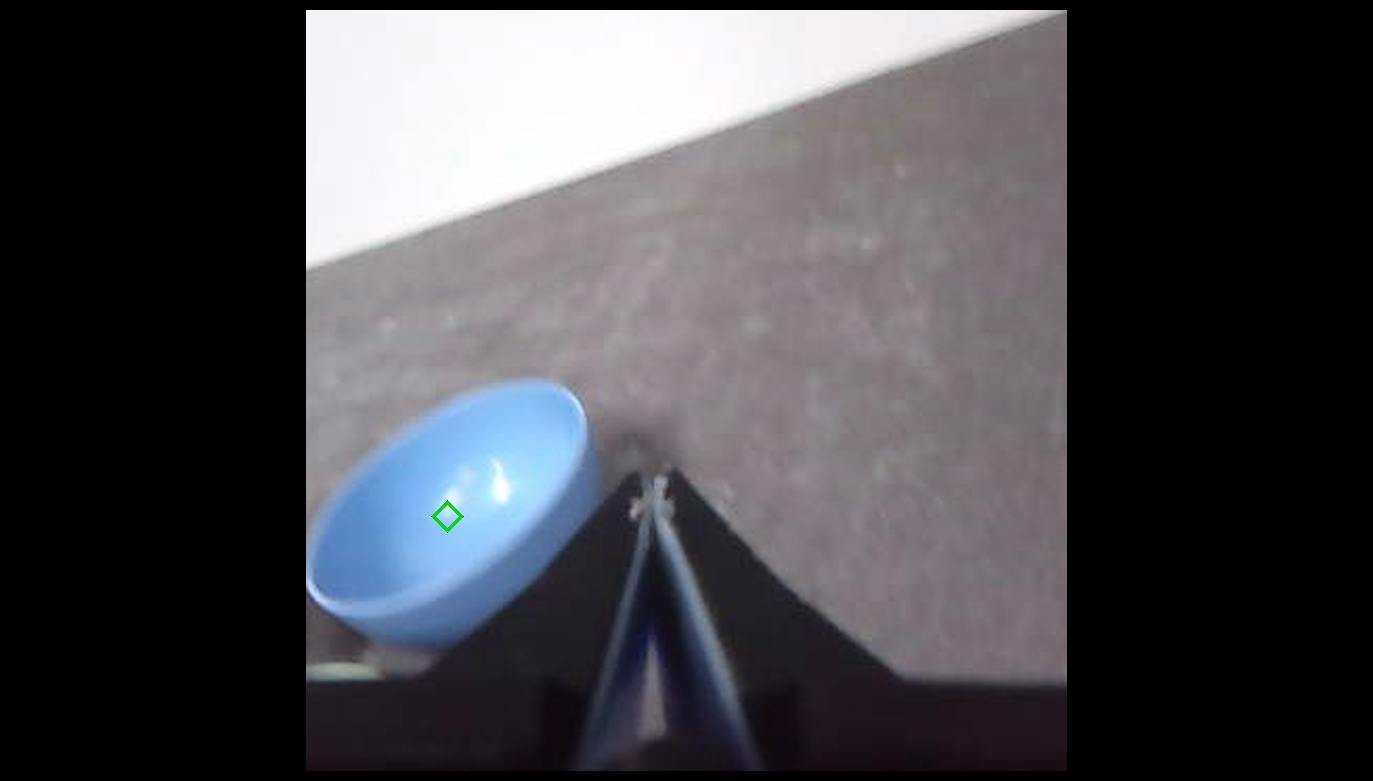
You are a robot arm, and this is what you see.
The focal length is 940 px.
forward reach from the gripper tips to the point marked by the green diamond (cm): 28.1
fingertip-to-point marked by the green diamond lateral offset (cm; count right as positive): -10.0
